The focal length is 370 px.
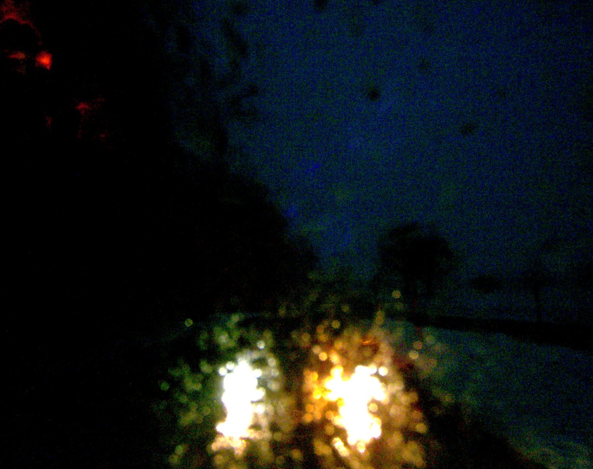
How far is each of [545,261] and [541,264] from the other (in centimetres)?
10

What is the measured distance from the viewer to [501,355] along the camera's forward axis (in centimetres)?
827

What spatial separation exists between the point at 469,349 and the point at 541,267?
248 centimetres

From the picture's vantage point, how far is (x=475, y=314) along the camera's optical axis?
87.6ft

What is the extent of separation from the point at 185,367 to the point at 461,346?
7380 millimetres

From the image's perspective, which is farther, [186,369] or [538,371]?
[186,369]

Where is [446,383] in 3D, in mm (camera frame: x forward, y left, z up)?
(6132, -2575, -2530)

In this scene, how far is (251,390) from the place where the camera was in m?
3.55

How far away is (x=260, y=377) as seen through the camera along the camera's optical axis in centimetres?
368

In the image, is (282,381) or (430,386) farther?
(430,386)

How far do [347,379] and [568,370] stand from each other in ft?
16.2

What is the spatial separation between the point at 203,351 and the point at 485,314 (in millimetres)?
21986

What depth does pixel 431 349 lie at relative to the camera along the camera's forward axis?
9.45 m

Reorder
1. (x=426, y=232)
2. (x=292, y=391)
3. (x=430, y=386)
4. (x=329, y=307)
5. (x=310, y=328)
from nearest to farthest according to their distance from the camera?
(x=292, y=391) → (x=310, y=328) → (x=430, y=386) → (x=329, y=307) → (x=426, y=232)

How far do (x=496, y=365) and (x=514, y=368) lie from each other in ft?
1.41

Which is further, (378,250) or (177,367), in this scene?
(378,250)

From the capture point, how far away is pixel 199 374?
8.01 metres

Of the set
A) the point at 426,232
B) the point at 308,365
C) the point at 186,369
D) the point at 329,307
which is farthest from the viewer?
the point at 426,232

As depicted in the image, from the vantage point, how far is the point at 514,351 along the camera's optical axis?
8869mm

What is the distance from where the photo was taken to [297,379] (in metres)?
3.60

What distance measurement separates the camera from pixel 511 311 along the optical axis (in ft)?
80.1

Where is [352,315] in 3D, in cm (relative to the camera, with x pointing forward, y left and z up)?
(2818, -434, -622)

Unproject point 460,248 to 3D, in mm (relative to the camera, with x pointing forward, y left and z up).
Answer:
(26946, -11430, -1093)
